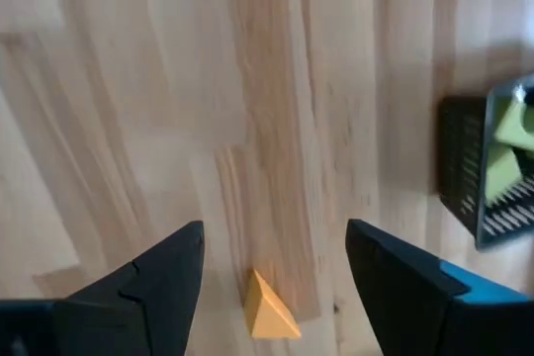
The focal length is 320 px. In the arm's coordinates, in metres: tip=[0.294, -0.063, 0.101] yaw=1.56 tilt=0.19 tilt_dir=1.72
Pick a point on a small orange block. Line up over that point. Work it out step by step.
Small orange block: at (271, 309)
Spot straight below the gripper: (234, 153)
Gap right in the picture ≈ 0.022 m
Gap up in the picture ≈ -0.110 m
Picture right, in the arm's axes = (cos(yaw), sin(yaw)) = (cos(1.56), sin(1.56)) = (0.011, 1.000)
Picture up, in the arm's axes = (-sin(yaw), cos(yaw)) = (-1.000, 0.011)
Move = gap right · picture right + gap up · picture up = 0.022 · (0.011, 1.000) + (-0.110) · (-1.000, 0.011) = (0.110, 0.021) m
Goal = tip + move = (0.294, -0.063) + (0.110, 0.021) = (0.404, -0.042) m
Length of the move = √(0.110² + 0.021²) = 0.112 m
Lined up before moving (within 0.02 m)? 0.112 ≥ 0.02, so no
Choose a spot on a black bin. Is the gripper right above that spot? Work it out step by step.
Black bin: at (463, 153)
Spot straight below the gripper: (234, 153)
Gap right in the picture ≈ 0.152 m
Gap up in the picture ≈ 0.001 m
Picture right, in the arm's axes = (cos(yaw), sin(yaw)) = (cos(1.56), sin(1.56)) = (0.011, 1.000)
Picture up, in the arm's axes = (-sin(yaw), cos(yaw)) = (-1.000, 0.011)
Move = gap right · picture right + gap up · picture up = 0.152 · (0.011, 1.000) + 0.001 · (-1.000, 0.011) = (0.001, 0.152) m
Goal = tip + move = (0.294, -0.063) + (0.001, 0.152) = (0.295, 0.089) m
Length of the move = √(0.001² + 0.152²) = 0.152 m
Lined up (within 0.02 m)? 0.152 ≥ 0.02, so no
